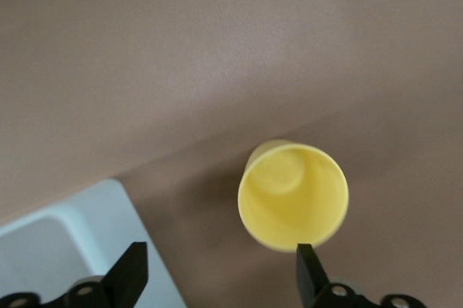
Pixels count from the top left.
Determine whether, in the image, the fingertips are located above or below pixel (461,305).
above
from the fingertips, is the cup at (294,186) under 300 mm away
yep
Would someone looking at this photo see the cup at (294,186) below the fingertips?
nope
